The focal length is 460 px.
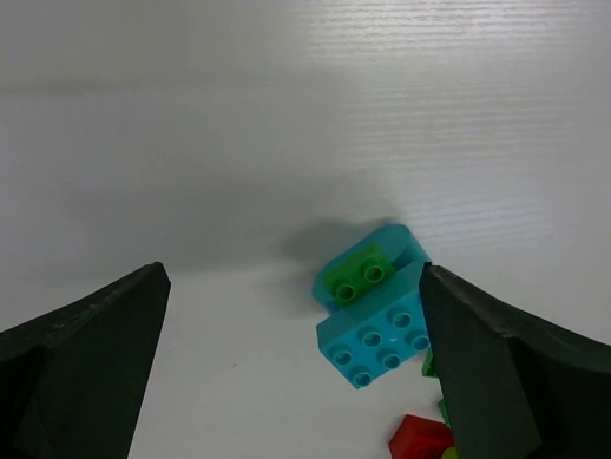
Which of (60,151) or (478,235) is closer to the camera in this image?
(60,151)

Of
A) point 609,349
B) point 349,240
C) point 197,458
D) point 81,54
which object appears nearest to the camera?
point 609,349

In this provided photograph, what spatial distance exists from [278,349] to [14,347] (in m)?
0.219

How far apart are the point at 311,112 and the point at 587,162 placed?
156 mm

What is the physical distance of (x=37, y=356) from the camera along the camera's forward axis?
8.1 centimetres

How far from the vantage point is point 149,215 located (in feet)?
0.819

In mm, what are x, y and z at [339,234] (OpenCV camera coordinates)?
(19, 3, 260)

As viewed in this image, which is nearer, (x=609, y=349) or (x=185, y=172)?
(x=609, y=349)

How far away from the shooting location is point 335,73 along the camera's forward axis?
0.733 feet

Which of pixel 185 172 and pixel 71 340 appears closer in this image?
pixel 71 340

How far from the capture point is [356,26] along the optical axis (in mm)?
215

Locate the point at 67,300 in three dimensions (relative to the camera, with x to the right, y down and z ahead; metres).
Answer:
(-0.137, 0.041, 0.269)

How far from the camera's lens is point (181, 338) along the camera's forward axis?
0.284m

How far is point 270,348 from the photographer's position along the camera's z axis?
11.48 inches

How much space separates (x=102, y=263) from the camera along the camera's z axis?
260 millimetres

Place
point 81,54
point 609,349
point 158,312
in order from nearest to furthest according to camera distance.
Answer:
point 609,349, point 158,312, point 81,54

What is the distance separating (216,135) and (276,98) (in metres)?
0.036

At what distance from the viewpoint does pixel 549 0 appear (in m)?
0.214

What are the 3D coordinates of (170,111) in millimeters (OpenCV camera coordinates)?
(-67, -58, 227)

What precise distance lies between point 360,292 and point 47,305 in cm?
18.3

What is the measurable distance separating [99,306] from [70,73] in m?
0.157

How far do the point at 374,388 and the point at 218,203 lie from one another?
0.537 ft

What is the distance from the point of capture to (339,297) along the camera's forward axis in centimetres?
21.8
